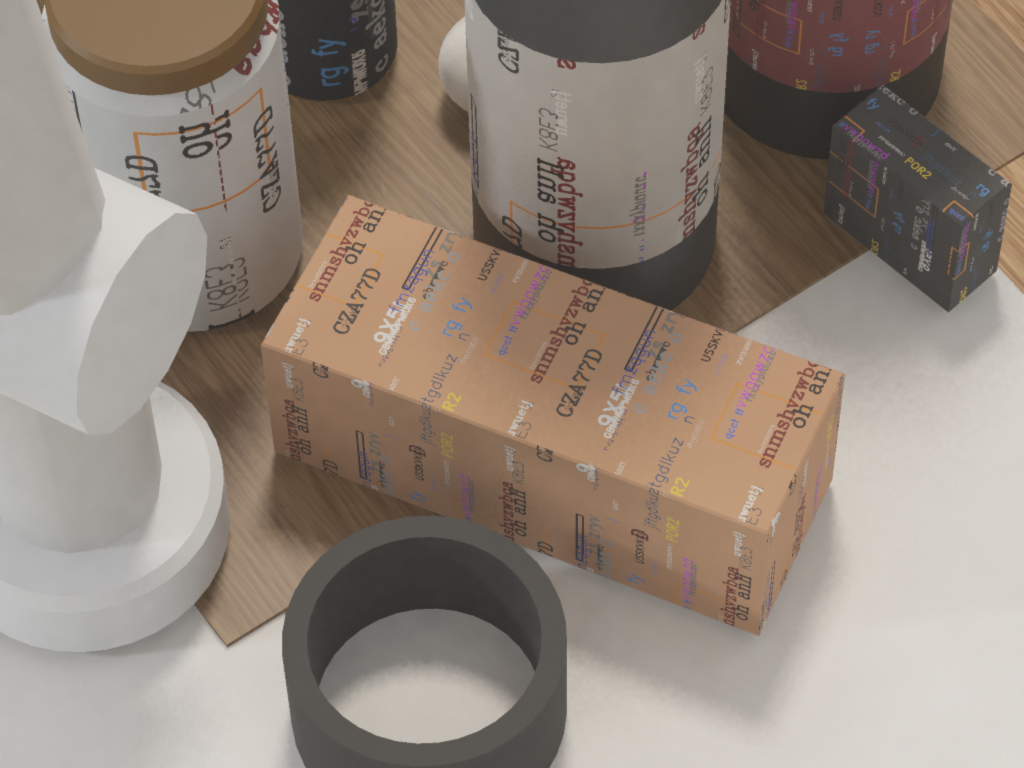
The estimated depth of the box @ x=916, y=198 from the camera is one hundred twenty-five centimetres.
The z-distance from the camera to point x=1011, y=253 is two hundred forty-one centimetres.
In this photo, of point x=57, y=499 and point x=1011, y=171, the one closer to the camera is point x=57, y=499.
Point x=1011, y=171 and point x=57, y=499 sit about one hundred thirty-eight centimetres from each other.
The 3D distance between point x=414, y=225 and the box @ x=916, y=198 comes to eighteen centimetres.
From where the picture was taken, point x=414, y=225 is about one hundred twenty-two centimetres away.
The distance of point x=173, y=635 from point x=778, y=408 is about twenty-two centimetres.
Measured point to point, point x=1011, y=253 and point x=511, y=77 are one hundred twenty-eight centimetres apart.
